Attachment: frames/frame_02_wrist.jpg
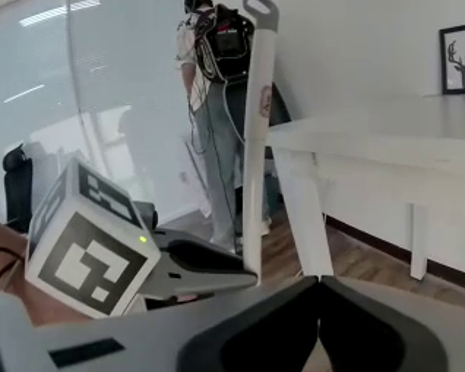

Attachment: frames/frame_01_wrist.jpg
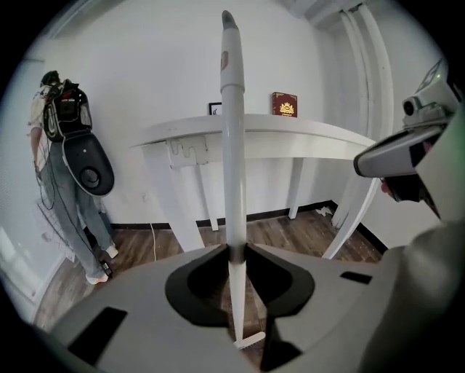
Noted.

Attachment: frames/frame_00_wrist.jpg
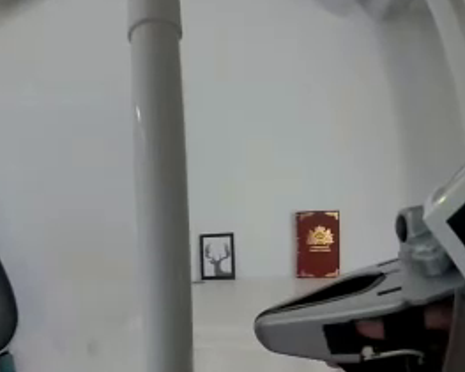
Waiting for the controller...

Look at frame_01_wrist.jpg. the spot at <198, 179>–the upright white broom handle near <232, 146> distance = 73.1 cm
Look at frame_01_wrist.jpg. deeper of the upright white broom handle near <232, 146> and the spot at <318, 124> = the spot at <318, 124>
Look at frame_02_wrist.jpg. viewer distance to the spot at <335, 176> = 24.6 cm
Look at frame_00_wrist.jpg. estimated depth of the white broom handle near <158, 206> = 9.3 cm
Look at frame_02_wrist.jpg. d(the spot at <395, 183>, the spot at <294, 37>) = 116.0 cm
